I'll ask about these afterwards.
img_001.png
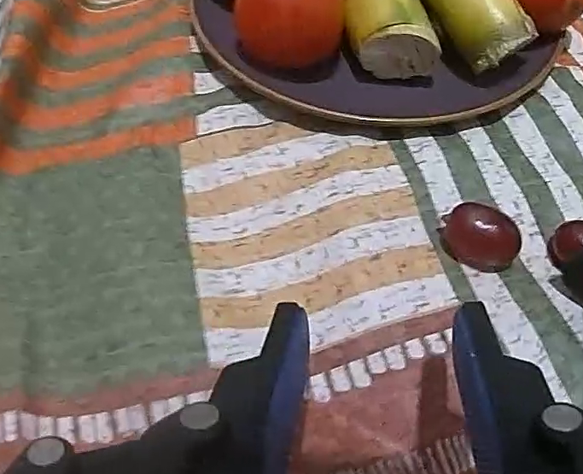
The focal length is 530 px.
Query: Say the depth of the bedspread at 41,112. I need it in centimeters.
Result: 22.5 centimeters.
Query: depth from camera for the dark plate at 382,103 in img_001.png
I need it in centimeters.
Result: 20.9 centimeters.
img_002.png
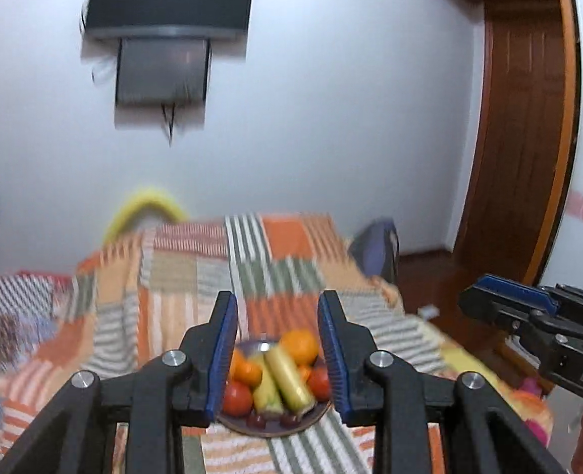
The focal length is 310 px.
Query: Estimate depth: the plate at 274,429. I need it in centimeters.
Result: 35.7 centimeters.
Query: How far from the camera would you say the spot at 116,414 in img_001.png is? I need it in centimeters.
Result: 15.3 centimeters.
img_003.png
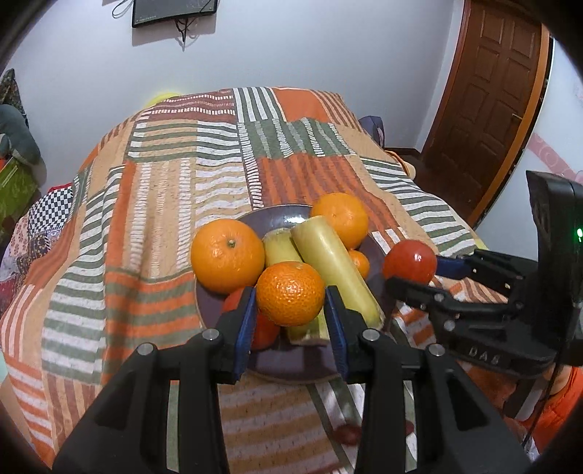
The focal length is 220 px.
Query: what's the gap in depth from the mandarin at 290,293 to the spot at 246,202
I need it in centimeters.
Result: 17.9 centimeters.
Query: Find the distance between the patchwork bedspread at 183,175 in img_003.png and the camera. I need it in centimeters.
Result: 29.2 centimeters.
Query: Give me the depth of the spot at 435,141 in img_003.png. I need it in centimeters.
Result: 166.3 centimeters.
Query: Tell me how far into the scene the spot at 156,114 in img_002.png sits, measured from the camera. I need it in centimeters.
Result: 119.8 centimeters.
